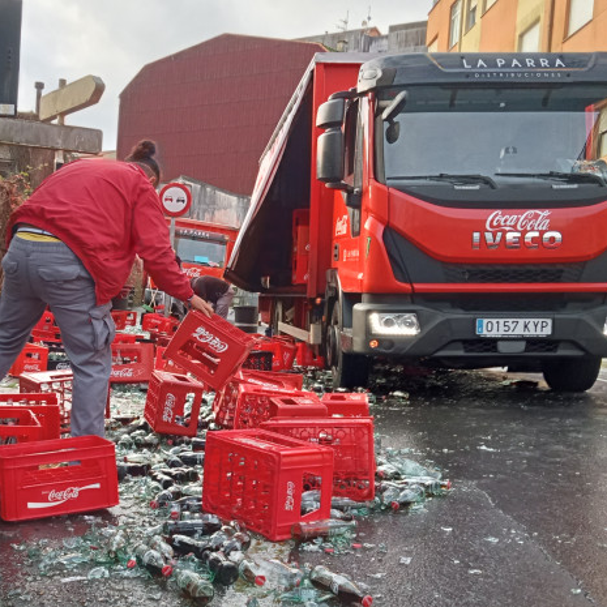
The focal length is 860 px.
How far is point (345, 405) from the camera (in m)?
5.254
